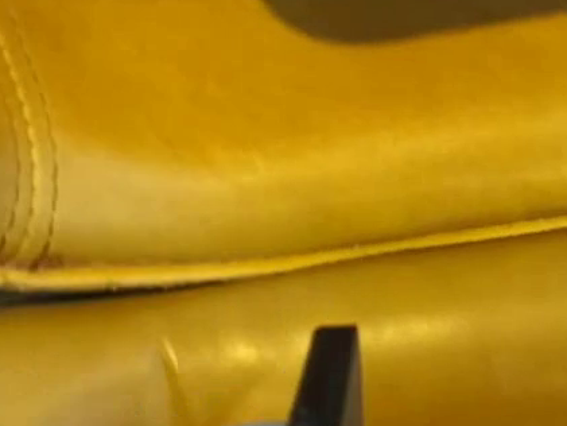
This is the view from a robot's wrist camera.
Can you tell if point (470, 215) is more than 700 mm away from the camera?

No.

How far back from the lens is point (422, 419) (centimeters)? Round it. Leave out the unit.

27

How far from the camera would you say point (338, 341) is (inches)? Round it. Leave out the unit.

6

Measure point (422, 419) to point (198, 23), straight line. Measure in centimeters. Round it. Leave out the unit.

13

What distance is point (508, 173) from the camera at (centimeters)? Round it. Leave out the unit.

29

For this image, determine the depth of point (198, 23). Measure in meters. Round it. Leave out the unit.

0.28

